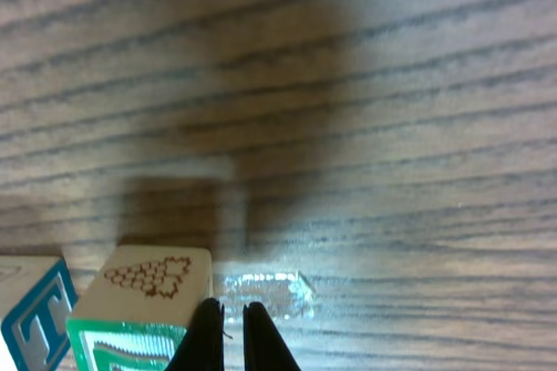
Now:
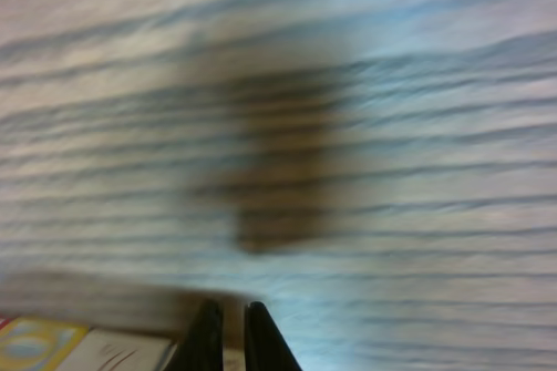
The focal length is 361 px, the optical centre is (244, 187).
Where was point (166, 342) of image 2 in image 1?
[55, 260]
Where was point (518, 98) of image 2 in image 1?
out of view
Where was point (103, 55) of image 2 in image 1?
out of view
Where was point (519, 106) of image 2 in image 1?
out of view
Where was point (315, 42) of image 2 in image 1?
out of view
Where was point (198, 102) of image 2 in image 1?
out of view
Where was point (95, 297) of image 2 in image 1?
out of view
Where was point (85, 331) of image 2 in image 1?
out of view
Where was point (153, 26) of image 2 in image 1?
out of view
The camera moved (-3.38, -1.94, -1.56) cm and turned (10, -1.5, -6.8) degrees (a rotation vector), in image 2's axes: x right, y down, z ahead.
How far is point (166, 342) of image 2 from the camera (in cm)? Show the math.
In image 1: (55, 260)
Lens distortion: small
Corrected for the turn = (55, 260) rotated by (-10, 1.5, 6.8) degrees = (47, 303)
Shift in x = 47 - 166 = -119 px
Pixels from centre = 47 - 244 = -197 px
Depth = (focal length * move right - pixels from centre * move ahead) / shift = (361 * (-3.38) - (-197) * (-1.56)) / (-119) = (-1220.18 - 307.32) / (-119) = -1527.5 / (-119) = 12.8 cm
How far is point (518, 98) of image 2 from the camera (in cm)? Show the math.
In image 1: out of view, so can't triangulate
Depth ~ 9.4 cm
